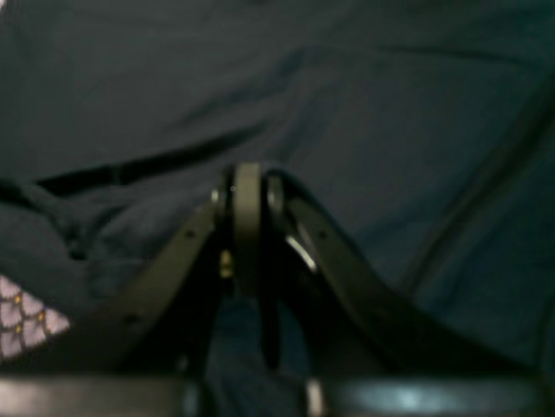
straight-line distance the surface at <540, 116> to the surface at <399, 103> ... 3.3 in.
distance camera to the surface at <489, 96> ... 8.7 in.
the surface at <510, 40> z-depth ... 8.9 in.
